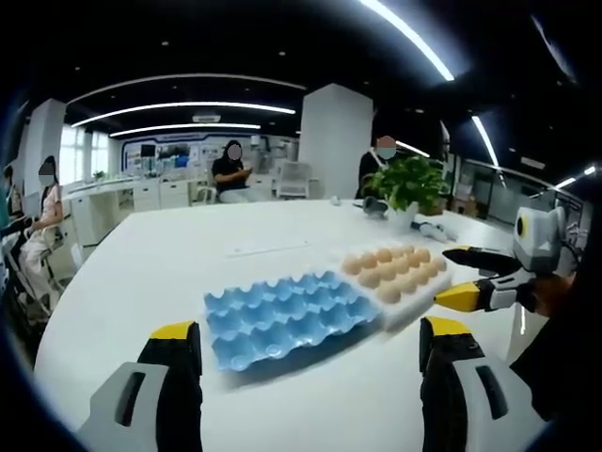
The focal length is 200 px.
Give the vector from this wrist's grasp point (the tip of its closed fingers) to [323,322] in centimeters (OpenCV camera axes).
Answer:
(2.5, 7.6, 12.6)

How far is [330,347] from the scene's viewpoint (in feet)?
0.776

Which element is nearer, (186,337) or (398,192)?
(186,337)

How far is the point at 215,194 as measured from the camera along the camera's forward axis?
2025mm

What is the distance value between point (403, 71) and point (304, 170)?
8.014ft

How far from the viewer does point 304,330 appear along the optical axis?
0.242 metres

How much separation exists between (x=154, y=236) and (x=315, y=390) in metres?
0.630

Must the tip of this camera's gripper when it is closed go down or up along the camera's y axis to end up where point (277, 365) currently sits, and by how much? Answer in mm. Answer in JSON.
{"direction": "down", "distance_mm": 115}

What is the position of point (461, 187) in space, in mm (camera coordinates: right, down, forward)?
(4319, -1168, 4252)

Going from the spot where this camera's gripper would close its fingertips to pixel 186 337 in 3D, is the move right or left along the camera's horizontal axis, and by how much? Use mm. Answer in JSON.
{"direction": "left", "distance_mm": 57}

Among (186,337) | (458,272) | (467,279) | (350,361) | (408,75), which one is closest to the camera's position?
(186,337)

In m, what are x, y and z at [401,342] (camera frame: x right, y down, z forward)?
(0.141, 0.168, 0.239)

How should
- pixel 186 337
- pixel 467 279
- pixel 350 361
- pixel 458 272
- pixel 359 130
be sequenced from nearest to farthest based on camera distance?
pixel 186 337, pixel 350 361, pixel 467 279, pixel 458 272, pixel 359 130

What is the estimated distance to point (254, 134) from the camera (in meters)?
5.524

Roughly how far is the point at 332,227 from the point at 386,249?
0.326 meters

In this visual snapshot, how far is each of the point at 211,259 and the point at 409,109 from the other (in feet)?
15.658

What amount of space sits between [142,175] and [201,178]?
142.04 inches

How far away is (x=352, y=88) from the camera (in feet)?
9.808

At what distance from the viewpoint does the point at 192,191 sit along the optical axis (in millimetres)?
2432

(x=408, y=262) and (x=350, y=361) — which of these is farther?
(x=408, y=262)

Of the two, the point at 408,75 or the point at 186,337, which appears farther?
the point at 408,75

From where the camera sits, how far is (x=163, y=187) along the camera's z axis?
1987 millimetres

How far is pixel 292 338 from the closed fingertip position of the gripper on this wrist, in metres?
0.125

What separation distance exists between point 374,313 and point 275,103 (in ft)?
17.507

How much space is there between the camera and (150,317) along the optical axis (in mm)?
224

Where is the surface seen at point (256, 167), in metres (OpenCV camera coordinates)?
(-0.873, -1.080, 3.256)

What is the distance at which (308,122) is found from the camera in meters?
3.641
